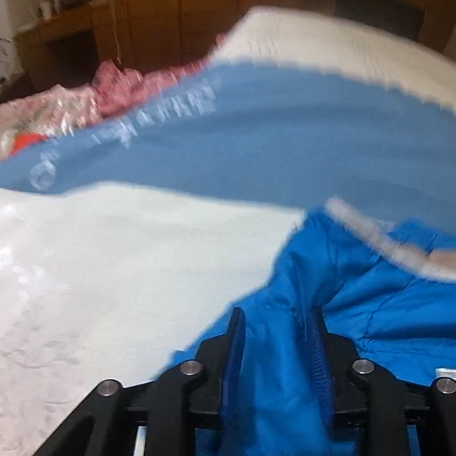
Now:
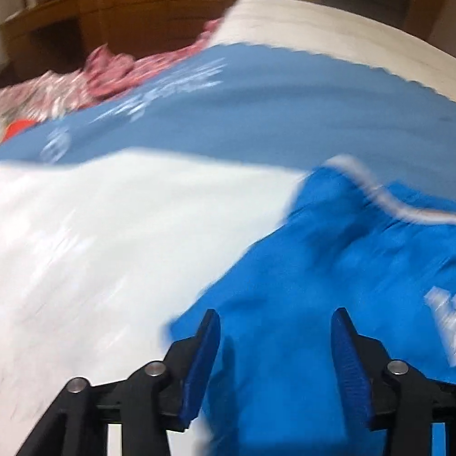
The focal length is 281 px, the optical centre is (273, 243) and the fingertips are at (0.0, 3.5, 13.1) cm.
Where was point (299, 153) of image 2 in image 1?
[300, 186]
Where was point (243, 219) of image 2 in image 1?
[231, 266]
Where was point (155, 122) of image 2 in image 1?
[146, 148]
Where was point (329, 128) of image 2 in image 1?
[336, 157]
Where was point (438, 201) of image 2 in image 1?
out of view
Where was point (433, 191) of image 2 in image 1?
[449, 226]
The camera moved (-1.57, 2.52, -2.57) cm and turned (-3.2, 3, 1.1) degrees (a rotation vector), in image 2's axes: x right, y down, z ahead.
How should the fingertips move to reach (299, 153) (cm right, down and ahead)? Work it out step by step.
In image 1: (300, 186)
Lens distortion: too large to triangulate
Depth ≈ 26.5 cm
Right of the camera ≈ 2.5 cm
Down from the camera ≈ -8.8 cm
From the fingertips = (right, down, depth) - fingertips = (2.5, -8.8, 26.5) - (0.0, 3.5, 13.1) = (2.5, -12.3, 13.4) cm
Between the fingers? no
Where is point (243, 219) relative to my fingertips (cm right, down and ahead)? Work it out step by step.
In image 1: (231, 266)
Lens distortion: small
With the camera's turn undone = (231, 266) rotated by (3.2, -3, -1.1) degrees = (216, 251)
Parallax in y = 251 - 219 = 32 px
Pixels from centre = 251 - 243 = 8 px
Depth = (focal length · move down - pixels from centre · move ahead) / parallax = (281 · 2.52 - 8 · (-2.57)) / 32 = (708.12 - (-20.56)) / 32 = 728.68 / 32 = 22.8 cm
Right of the camera = (x - centre x) · depth / focal length = (243 - 273) · 22.8 / 281 = -2.4 cm
Down from the camera = (y - centre y) · depth / focal length = (219 - 243) · 22.8 / 281 = -1.9 cm
From the fingertips = (right, down, depth) - fingertips = (-2.4, -1.9, 22.8) - (0.0, 3.5, 13.1) = (-2.4, -5.4, 9.7) cm
Between the fingers? no
